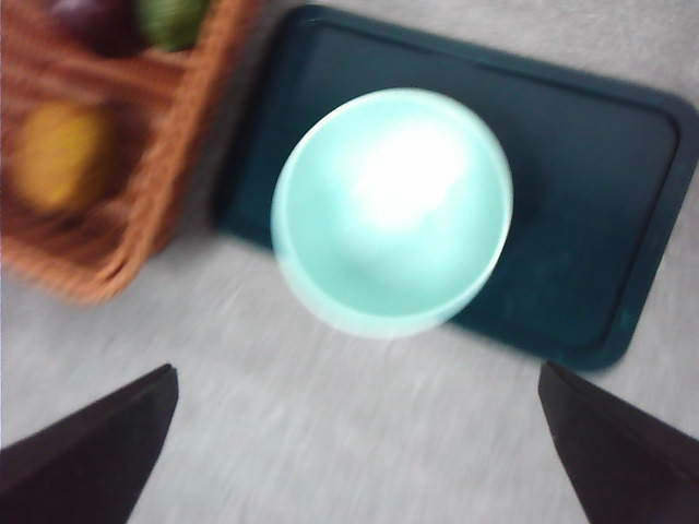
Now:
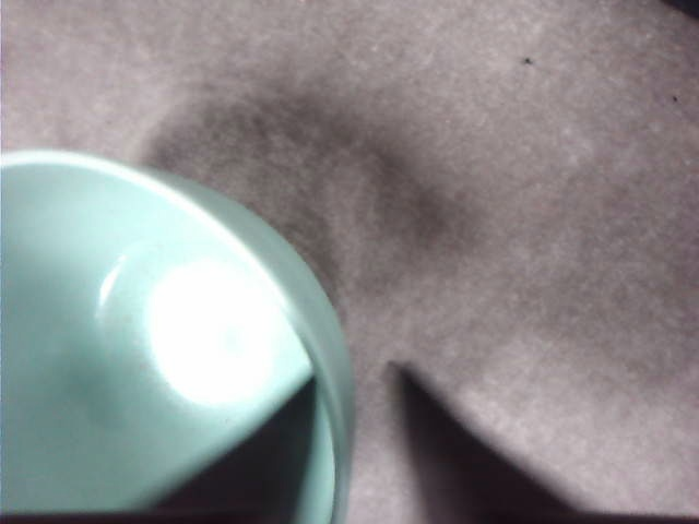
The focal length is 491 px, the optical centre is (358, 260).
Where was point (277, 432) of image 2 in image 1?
on the gripper
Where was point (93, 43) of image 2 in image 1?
[203, 358]
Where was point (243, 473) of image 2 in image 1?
on the gripper
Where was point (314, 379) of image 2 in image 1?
on the gripper
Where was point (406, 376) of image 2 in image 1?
on the gripper
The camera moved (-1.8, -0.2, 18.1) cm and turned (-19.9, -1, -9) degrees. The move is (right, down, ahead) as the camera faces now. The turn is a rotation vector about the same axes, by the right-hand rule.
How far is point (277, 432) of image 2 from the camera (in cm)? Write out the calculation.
In image 1: it moves with the camera, so can't triangulate
Estimated depth: about 8.7 cm
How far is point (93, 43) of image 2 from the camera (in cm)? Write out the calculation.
In image 1: (203, 358)
Lens distortion: small
Corrected for the turn = (203, 358) rotated by (19.9, 1, 9) degrees = (213, 161)
Shift in x = 213 - 93 = 120 px
Pixels from centre = 213 - 358 = -145 px
Depth = (focal length * move right - pixels from centre * move ahead) / shift = (491 * (-1.8) - (-145) * 18.1) / 120 = (-883.8 - (-2624.5)) / 120 = 1740.7 / 120 = 14.5 cm
